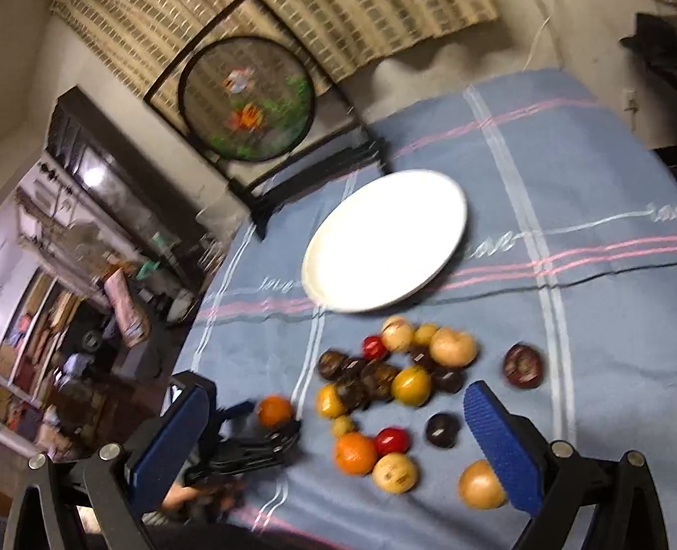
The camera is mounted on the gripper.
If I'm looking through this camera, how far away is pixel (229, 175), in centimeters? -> 68.2
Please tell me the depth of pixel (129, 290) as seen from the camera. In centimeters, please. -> 180.3
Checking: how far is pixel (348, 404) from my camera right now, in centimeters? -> 29.4
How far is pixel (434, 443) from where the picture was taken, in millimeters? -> 229
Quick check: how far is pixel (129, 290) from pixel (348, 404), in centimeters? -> 210.9
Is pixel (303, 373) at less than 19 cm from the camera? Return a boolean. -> False
